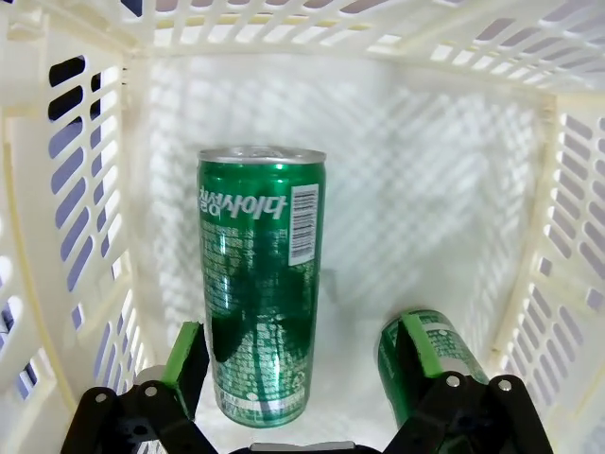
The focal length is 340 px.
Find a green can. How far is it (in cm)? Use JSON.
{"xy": [261, 193], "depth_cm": 11.4}
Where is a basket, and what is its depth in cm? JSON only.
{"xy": [452, 111], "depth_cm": 16.1}
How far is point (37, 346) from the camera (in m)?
0.07
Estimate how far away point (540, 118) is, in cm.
16.6
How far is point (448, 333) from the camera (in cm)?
17.2
